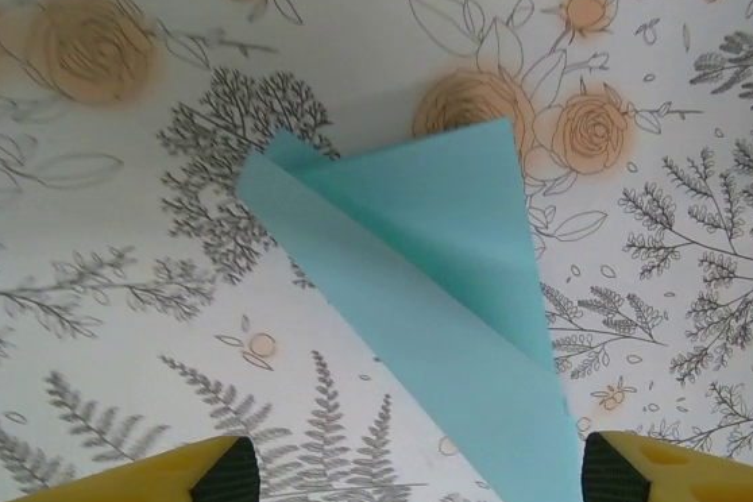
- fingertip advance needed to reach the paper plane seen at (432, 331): 68 millimetres
